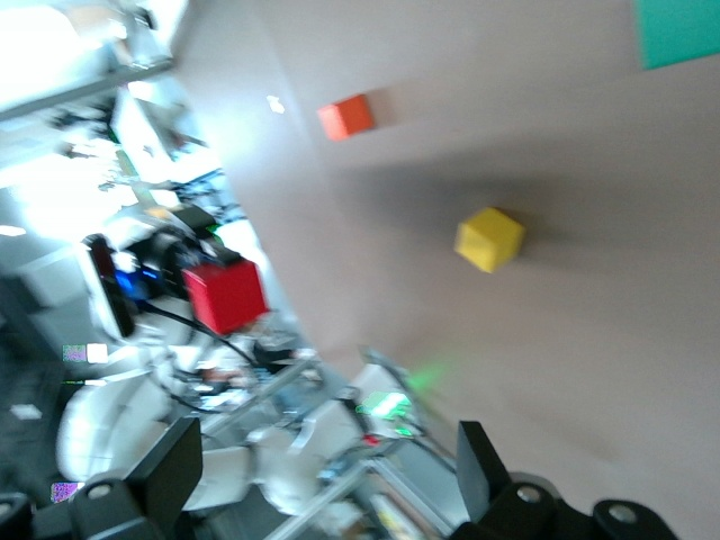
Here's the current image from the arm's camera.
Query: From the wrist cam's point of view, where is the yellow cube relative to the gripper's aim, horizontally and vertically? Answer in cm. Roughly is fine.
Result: The move is 16 cm to the right and 6 cm up.
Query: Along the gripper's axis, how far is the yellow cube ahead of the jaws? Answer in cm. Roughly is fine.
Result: 34 cm forward.
